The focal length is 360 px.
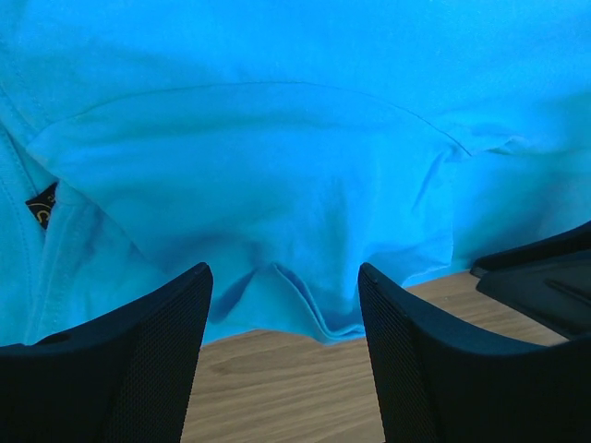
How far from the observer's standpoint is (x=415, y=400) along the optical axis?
0.256 feet

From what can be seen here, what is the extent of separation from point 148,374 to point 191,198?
0.285 feet

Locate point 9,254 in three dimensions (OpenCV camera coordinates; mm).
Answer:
(-119, 12, 147)

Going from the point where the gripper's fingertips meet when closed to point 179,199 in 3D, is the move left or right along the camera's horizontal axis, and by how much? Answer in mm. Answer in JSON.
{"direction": "left", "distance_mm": 45}

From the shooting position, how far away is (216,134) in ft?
0.51

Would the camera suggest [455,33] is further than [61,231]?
Yes

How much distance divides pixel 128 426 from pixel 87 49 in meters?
0.12

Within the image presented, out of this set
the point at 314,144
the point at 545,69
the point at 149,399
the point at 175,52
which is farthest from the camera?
the point at 545,69

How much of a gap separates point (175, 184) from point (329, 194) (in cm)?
7.3

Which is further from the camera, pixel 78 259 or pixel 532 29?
pixel 532 29

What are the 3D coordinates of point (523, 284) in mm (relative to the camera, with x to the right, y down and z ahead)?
(133, 35, 212)

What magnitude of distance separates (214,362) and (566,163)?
284 millimetres

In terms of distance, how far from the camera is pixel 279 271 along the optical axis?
0.18 m

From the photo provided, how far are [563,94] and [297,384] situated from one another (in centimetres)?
25.9

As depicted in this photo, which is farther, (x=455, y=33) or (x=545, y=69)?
(x=545, y=69)

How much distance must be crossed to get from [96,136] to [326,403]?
0.742 ft

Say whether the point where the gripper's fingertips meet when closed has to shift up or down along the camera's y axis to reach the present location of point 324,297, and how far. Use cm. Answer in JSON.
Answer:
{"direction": "down", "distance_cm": 2.0}

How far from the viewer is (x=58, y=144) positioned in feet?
0.43

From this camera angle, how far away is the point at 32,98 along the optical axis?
0.12 m

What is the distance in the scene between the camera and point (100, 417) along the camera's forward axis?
0.221 feet

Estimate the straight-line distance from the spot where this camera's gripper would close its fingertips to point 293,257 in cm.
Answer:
3.9

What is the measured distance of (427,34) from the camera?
0.17 meters

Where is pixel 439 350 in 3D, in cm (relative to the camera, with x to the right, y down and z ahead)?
(2.5, 2.2, 6.4)

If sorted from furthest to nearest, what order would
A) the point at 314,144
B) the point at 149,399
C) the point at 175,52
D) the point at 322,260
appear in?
1. the point at 322,260
2. the point at 314,144
3. the point at 175,52
4. the point at 149,399

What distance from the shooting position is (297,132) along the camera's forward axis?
167mm

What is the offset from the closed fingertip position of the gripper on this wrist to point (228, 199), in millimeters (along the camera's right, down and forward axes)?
(-25, -31, 16)

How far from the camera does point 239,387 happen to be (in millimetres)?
223
